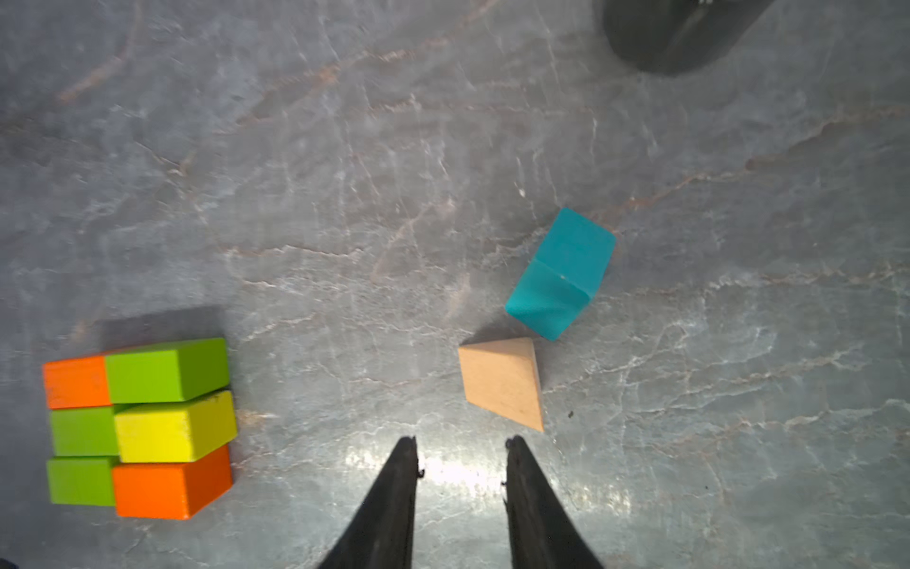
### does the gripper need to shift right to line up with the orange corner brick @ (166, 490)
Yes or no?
No.

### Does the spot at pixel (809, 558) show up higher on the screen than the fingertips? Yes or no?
No.

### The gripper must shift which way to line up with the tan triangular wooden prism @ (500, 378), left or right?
Right.

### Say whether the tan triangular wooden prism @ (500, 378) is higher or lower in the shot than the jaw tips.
Higher.

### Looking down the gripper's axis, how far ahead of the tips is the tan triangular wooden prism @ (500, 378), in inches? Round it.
2in.

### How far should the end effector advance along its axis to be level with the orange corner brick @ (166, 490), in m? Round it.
0.05m.

